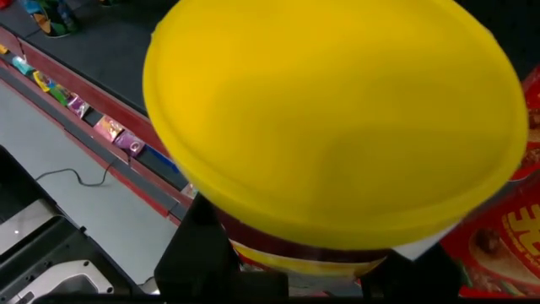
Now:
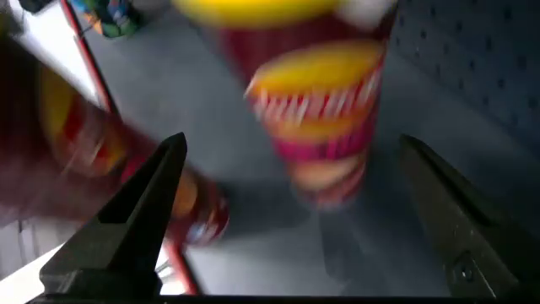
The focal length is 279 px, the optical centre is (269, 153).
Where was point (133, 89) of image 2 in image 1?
[91, 62]
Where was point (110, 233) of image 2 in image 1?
on the gripper
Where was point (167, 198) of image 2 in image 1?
on the gripper
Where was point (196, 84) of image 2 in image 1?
[141, 49]
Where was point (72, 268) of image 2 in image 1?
on the gripper
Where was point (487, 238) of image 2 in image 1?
on the gripper
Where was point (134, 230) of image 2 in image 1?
on the gripper
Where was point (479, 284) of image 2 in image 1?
on the gripper
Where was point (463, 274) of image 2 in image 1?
on the gripper
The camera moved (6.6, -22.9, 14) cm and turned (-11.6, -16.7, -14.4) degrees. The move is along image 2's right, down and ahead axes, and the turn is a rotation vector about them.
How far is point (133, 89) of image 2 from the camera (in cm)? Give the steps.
Same point in image 1: (91, 62)
Lens distortion: small
Without the rotation = (91, 62) rotated by (11.6, 16.7, 14.4) degrees = (211, -22)
Disparity in y = -22 - 89 = -111 px
Pixels from centre = -22 - 153 = -175 px
Depth = (focal length * move down - pixels from centre * move ahead) / disparity = (279 * (-22.9) - (-175) * 14) / (-111) = (-6389.1 - (-2450)) / (-111) = -3939.1 / (-111) = 35.5 cm
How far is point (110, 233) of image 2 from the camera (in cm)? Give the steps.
Same point in image 1: it moves with the camera, so can't triangulate
Estimated depth ≈ 7.3 cm
